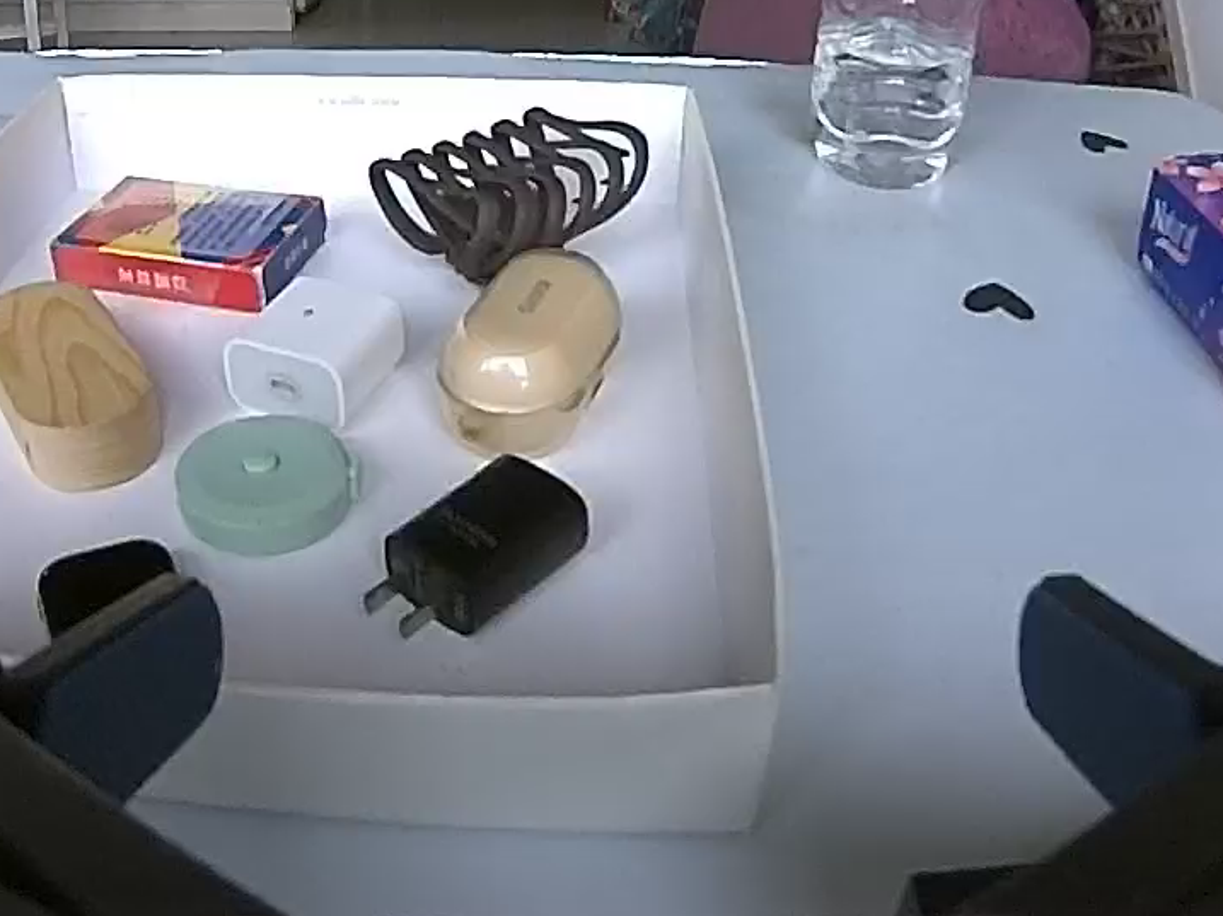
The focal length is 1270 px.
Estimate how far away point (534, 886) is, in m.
0.246
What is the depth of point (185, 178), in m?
0.513
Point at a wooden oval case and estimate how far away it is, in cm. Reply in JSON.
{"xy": [69, 381], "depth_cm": 35.2}
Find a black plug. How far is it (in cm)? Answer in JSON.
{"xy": [483, 539], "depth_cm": 30.7}
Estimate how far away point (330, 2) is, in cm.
311.6
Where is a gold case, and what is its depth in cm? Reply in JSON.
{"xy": [527, 353], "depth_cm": 35.7}
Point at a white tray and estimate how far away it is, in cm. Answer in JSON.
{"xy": [742, 386], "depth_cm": 33.6}
